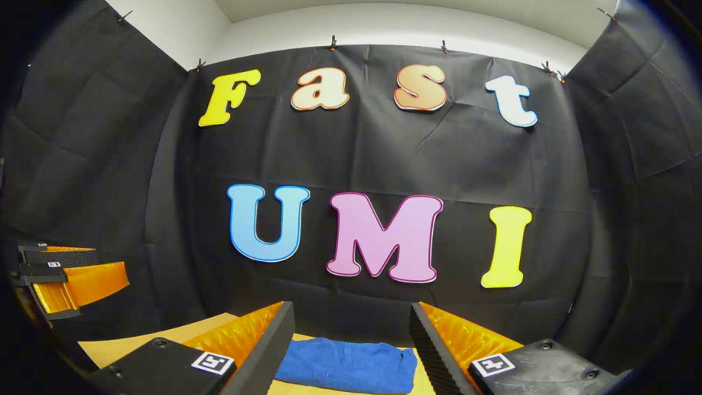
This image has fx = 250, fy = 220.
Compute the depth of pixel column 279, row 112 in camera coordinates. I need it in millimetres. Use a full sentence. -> Pixel column 279, row 112 sits 895 mm from the camera.
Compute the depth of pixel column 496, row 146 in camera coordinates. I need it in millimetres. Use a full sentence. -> Pixel column 496, row 146 sits 760 mm from the camera.
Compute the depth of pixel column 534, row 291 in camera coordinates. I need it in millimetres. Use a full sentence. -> Pixel column 534, row 291 sits 628 mm from the camera.
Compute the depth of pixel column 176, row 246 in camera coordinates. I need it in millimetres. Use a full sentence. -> Pixel column 176, row 246 sits 772 mm from the camera.
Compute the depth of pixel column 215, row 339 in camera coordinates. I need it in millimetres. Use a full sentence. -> Pixel column 215, row 339 sits 82 mm from the camera.
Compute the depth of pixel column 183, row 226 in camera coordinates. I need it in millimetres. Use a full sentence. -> Pixel column 183, row 226 sits 824 mm from the camera.
